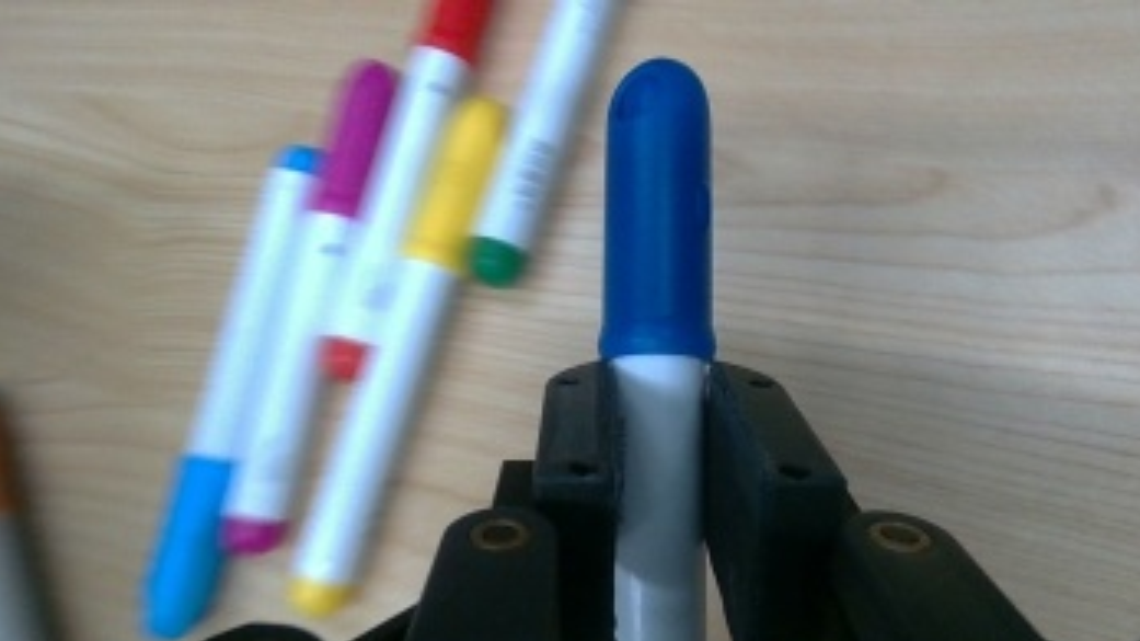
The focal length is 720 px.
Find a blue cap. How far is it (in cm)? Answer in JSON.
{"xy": [658, 212], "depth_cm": 10.0}
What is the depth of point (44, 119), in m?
0.249
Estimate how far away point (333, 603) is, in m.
0.172
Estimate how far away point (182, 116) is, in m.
0.231
